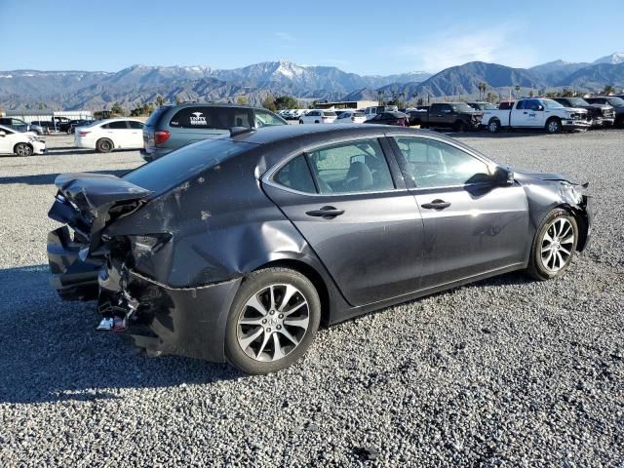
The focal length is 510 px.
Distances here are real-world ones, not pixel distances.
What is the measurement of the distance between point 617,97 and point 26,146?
32.5 m

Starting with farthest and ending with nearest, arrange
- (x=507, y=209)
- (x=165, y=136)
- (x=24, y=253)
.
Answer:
(x=165, y=136) → (x=24, y=253) → (x=507, y=209)

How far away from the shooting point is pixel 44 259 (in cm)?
605

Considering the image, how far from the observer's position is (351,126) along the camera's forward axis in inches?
164

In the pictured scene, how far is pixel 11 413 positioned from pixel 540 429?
10.0 feet

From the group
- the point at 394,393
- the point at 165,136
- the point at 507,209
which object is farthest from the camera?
the point at 165,136

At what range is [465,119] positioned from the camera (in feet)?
102

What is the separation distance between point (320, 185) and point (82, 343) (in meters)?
2.18

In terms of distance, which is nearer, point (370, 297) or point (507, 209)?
point (370, 297)

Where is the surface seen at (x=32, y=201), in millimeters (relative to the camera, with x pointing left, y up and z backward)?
(5619, 657, -10234)

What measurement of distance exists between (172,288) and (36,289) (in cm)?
277

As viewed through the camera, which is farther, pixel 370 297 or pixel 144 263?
pixel 370 297

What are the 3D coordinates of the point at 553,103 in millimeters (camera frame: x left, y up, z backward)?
(-12822, 6916, -27031)

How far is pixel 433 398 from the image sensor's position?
3.11 meters

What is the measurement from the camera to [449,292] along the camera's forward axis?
4777 millimetres

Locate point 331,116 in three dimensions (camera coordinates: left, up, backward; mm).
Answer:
(-1482, 9158, -39656)

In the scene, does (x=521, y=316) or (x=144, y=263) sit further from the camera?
(x=521, y=316)

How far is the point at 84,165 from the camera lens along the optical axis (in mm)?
17078

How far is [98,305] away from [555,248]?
415 centimetres

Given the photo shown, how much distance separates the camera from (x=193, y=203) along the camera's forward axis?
324cm

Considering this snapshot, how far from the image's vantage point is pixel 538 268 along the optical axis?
4871 millimetres

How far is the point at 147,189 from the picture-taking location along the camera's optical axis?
3.45m

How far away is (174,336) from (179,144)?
9.04 metres
